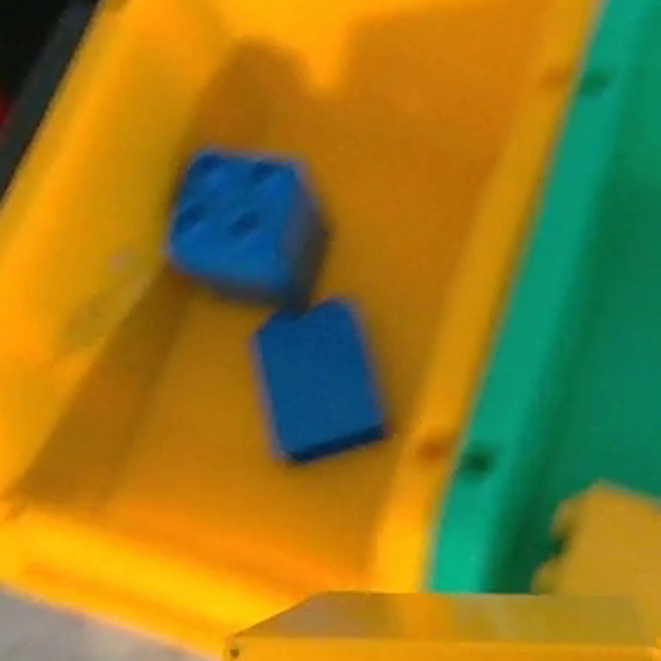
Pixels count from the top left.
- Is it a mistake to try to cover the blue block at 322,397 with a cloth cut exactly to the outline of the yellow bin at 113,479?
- No
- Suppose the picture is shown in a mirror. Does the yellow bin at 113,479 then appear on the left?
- No
